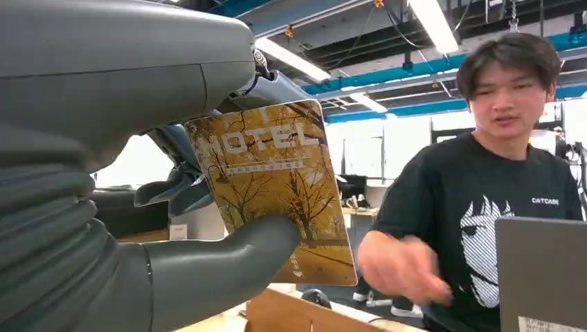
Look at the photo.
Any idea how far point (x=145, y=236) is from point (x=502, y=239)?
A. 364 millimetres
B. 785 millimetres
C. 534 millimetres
B
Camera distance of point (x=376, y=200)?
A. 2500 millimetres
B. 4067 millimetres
A
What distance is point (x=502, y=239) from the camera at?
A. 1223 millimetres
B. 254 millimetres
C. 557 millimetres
B
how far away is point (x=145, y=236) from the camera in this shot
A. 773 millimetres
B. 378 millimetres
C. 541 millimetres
A
